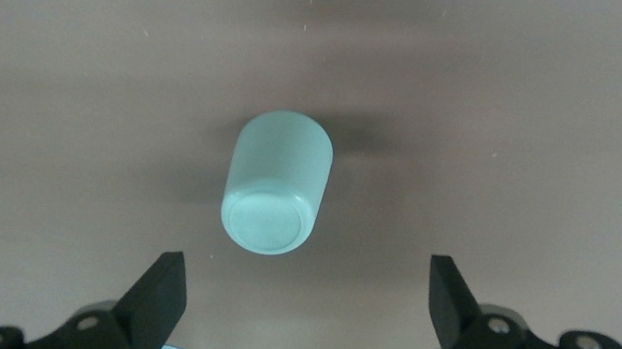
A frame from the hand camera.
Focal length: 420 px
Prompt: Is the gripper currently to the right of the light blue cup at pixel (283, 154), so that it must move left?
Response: Yes

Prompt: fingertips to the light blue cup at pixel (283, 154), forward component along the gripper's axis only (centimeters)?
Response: 10.5 centimeters

